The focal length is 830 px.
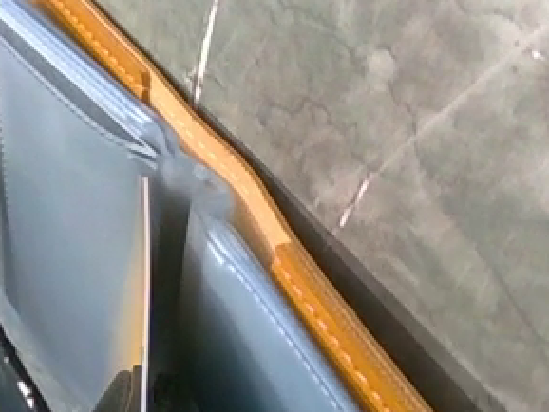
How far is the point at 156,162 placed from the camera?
0.140 meters

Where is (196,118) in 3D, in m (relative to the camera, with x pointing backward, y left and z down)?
(-0.133, 0.013, -0.014)

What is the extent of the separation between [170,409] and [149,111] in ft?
0.166

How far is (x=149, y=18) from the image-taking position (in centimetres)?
13.9

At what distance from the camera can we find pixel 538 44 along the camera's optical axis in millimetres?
84

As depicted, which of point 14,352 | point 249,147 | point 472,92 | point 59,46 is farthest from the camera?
point 14,352

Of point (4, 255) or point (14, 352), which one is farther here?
point (14, 352)

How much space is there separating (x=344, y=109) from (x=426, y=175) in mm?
15

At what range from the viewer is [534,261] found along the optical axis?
0.091m

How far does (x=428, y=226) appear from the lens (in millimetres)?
102

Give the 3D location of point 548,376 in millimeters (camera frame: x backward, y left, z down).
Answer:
(-93, -30, 19)

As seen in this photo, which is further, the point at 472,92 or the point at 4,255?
the point at 4,255

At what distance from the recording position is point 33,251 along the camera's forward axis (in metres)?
0.197

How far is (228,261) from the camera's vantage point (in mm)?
127

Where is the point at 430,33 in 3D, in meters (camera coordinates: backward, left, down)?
(-0.094, -0.017, -0.019)

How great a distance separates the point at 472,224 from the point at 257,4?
4.4cm

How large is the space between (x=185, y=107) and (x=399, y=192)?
1.76 inches

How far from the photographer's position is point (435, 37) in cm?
9.3

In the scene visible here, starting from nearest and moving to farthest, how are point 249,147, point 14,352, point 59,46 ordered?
point 249,147 < point 59,46 < point 14,352

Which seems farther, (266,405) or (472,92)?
(266,405)

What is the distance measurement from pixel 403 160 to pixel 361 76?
0.038 feet

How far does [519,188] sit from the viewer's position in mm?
90
